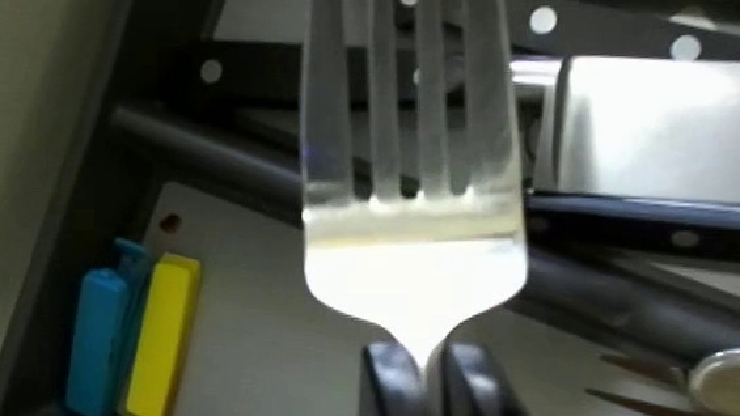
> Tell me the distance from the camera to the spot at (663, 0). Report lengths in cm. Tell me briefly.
Around 28.2 centimetres.
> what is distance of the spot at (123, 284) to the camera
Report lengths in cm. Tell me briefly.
Around 29.2 centimetres.
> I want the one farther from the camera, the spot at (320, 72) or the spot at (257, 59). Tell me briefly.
The spot at (257, 59), I'd say.
